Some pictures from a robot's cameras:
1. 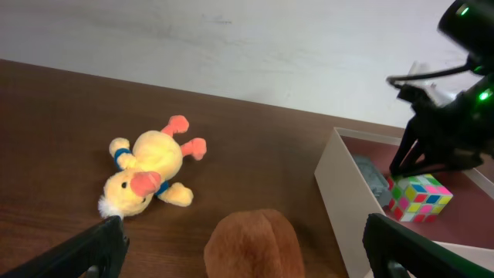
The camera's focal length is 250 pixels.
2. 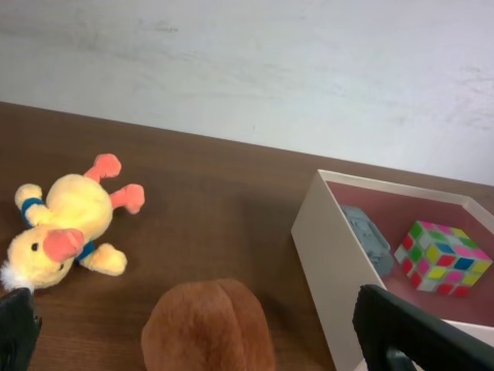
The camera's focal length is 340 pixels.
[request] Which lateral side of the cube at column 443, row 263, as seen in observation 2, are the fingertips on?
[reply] Left
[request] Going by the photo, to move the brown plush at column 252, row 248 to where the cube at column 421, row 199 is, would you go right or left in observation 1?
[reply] Right
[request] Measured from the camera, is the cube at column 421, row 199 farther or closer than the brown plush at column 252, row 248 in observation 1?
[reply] Farther
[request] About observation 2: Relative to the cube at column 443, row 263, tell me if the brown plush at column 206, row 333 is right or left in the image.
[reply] Left
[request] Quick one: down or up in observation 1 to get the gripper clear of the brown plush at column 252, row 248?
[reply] Up
